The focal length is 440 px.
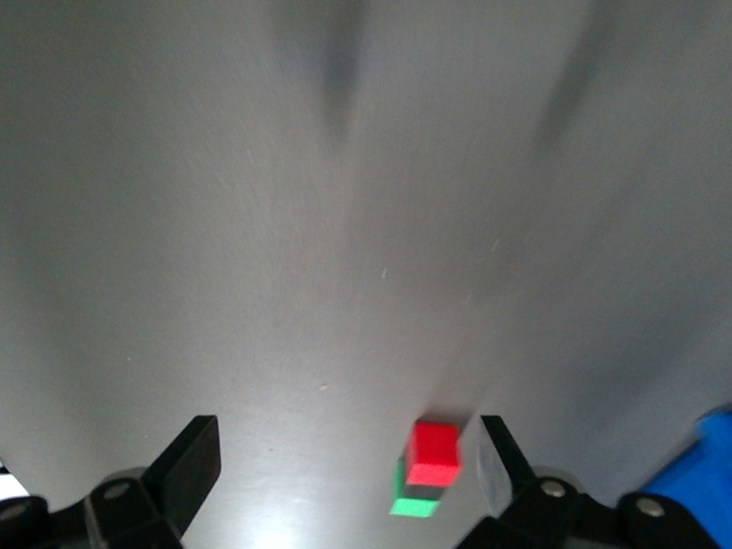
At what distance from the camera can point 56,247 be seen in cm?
25.2

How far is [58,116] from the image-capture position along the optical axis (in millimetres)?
201

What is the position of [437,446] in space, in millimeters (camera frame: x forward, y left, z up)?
(346, -54, -134)

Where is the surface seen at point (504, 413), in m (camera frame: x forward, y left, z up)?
(0.347, -0.107, -0.108)

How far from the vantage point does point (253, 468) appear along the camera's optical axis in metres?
0.423

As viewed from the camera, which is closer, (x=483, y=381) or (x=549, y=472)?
(x=483, y=381)

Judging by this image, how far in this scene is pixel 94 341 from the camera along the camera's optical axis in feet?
1.000

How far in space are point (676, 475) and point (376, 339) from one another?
304mm

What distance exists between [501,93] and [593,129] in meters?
0.046

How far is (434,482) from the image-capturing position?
13.82 inches

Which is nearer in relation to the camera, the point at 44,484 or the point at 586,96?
the point at 586,96

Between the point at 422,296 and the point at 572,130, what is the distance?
0.120m

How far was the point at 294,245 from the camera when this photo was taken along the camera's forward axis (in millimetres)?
245

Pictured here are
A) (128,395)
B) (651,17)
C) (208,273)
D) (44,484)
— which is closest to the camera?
(651,17)

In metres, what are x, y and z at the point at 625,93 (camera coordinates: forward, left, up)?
(0.186, -0.109, 0.078)

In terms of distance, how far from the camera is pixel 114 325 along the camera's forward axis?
0.294 metres

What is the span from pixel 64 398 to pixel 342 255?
0.906 ft

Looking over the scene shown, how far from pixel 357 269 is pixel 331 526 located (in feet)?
1.285

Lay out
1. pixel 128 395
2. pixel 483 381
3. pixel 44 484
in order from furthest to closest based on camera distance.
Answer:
pixel 44 484, pixel 128 395, pixel 483 381

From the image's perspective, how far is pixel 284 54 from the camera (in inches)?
7.12

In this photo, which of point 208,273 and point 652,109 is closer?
point 652,109

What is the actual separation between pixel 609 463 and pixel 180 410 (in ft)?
1.234

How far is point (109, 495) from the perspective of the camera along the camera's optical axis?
0.341 ft
